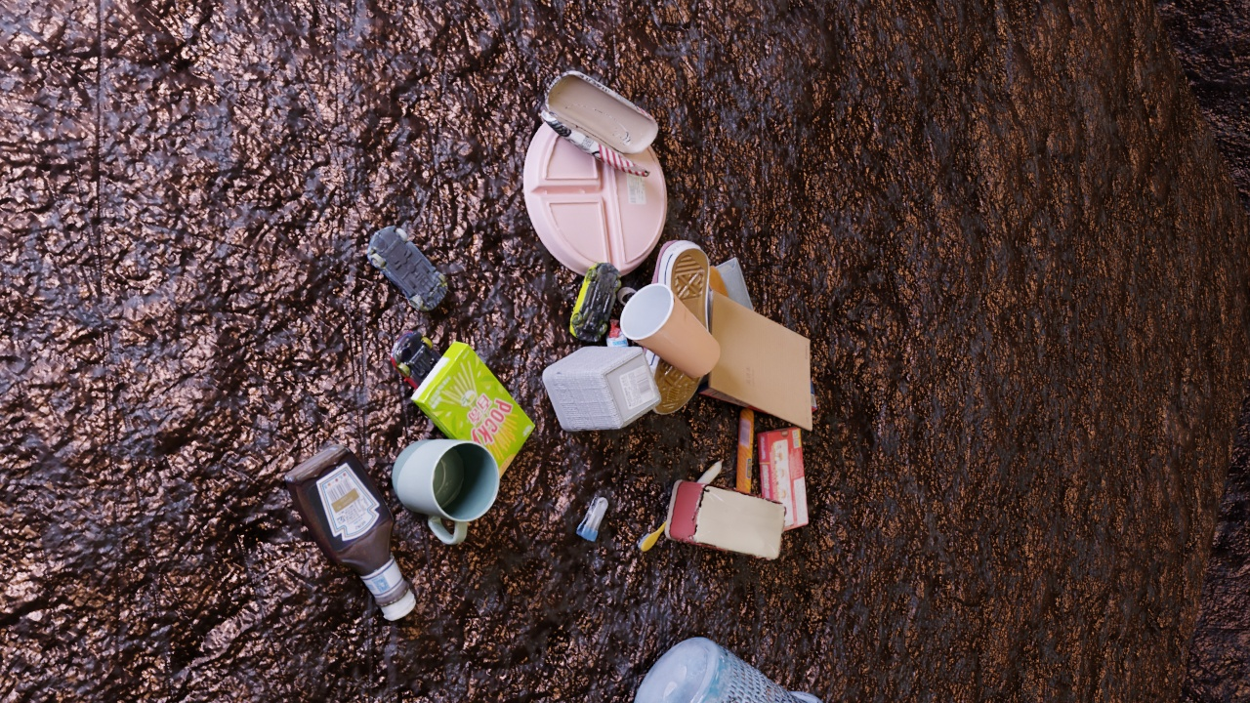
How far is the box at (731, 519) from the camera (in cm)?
123.6
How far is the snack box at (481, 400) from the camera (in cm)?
102.6
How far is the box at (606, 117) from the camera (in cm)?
111.7
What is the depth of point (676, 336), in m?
1.076
